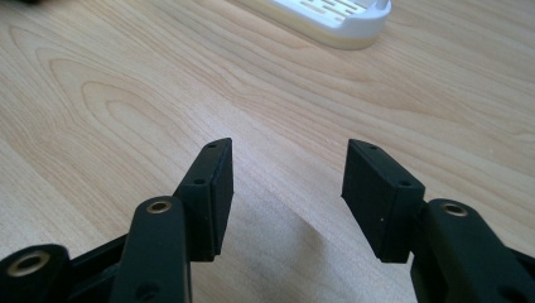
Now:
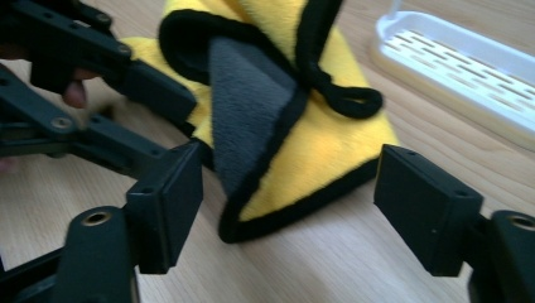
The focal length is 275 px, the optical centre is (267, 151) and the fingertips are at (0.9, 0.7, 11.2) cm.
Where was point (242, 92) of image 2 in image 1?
out of view
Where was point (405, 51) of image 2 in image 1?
out of view
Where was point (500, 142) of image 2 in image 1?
[305, 40]
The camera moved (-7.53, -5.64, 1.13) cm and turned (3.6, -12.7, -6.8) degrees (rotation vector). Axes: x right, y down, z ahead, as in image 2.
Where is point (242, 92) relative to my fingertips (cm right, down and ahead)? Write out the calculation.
Match in image 1: out of view, so can't triangulate
Estimated depth ≈ 13.9 cm
Right of the camera = (x - centre x) × depth / focal length = (242 - 267) × 13.9 / 275 = -1.3 cm
Down from the camera = (y - centre y) × depth / focal length = (92 - 151) × 13.9 / 275 = -3.0 cm
Offset = (right, down, depth) - fingertips = (-1.3, -3.0, 13.9) - (0.9, 0.7, 11.2) = (-2.2, -3.7, 2.7) cm
Between the fingers? no
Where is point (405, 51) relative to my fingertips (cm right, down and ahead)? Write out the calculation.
Match in image 1: out of view, so can't triangulate
Estimated depth ≈ 23.1 cm
Right of the camera = (x - centre x) × depth / focal length = (405 - 267) × 23.1 / 275 = 11.6 cm
Down from the camera = (y - centre y) × depth / focal length = (51 - 151) × 23.1 / 275 = -8.4 cm
Offset = (right, down, depth) - fingertips = (11.6, -8.4, 23.1) - (0.9, 0.7, 11.2) = (10.7, -9.1, 11.9) cm
Between the fingers? no
